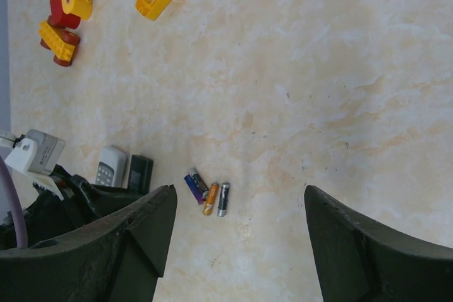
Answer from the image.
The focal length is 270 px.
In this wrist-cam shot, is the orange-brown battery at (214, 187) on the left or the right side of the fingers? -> left
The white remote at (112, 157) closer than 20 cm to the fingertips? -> Nope
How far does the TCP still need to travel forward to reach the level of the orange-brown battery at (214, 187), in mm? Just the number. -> 112
